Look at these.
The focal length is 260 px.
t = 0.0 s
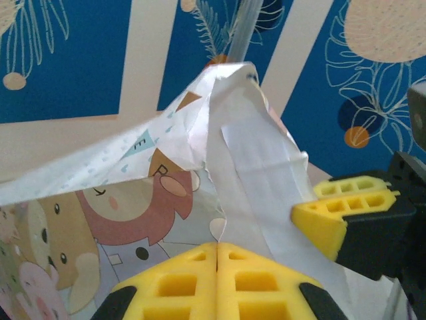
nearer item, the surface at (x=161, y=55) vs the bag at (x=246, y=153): The bag at (x=246, y=153).
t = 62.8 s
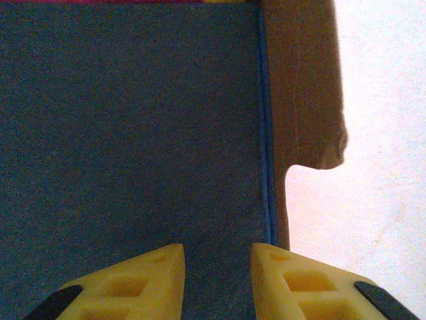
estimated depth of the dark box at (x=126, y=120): 98 mm.
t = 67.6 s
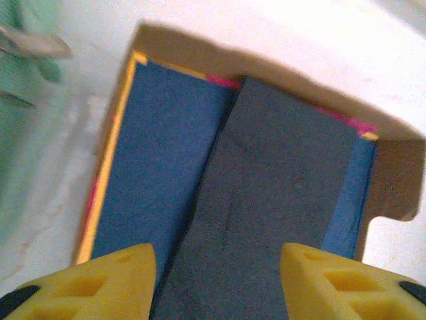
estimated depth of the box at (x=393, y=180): 202 mm.
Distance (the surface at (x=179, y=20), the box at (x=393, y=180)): 198 mm.
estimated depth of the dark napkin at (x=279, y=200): 187 mm.
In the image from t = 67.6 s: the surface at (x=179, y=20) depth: 172 mm.
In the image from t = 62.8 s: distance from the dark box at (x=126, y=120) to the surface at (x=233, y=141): 42 mm.
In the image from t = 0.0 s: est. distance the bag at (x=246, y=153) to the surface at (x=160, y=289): 116 mm.
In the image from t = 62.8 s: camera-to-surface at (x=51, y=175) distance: 95 mm.
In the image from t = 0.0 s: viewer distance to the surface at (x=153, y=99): 768 mm.
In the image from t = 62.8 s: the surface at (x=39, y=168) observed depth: 94 mm.
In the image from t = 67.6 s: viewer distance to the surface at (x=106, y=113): 160 mm.
